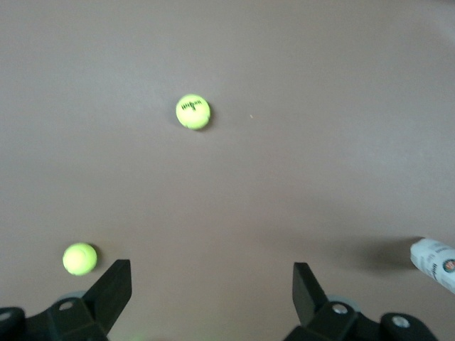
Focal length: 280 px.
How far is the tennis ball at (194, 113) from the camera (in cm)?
56.8
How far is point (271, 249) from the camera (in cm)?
63.0
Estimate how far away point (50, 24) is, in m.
0.61
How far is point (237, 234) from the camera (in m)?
0.63
